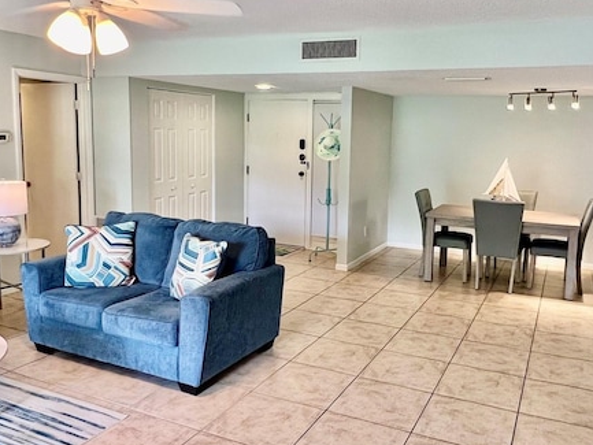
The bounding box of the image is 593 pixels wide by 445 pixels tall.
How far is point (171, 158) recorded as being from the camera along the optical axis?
234 inches

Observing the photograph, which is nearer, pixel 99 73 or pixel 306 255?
pixel 99 73

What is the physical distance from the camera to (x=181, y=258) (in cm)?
333

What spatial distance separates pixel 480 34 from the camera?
142 inches

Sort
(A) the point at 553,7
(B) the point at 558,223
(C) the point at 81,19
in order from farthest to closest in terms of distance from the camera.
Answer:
(B) the point at 558,223
(A) the point at 553,7
(C) the point at 81,19

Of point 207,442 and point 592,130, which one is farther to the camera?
point 592,130

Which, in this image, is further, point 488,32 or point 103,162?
point 103,162

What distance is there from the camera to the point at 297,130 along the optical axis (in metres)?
6.66

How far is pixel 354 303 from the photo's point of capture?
15.2 feet

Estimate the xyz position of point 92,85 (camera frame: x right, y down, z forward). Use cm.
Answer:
(-207, -140, 541)

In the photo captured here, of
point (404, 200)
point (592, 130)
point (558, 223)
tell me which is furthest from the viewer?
point (404, 200)

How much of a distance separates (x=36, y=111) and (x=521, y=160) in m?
5.32

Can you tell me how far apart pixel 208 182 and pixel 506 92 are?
360cm

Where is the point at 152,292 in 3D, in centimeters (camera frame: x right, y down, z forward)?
(-92, 45, 347)

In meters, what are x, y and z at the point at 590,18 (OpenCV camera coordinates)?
(1.90, -1.32, 3.28)

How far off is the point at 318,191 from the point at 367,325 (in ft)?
9.33

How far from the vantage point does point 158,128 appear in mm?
5720

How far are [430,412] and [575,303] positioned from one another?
8.66ft

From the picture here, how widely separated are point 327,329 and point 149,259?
140cm

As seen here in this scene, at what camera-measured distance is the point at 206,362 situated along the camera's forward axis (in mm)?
2936

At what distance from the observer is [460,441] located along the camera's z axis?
8.37 feet

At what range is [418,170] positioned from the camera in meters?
6.64

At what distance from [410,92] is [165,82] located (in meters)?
2.74
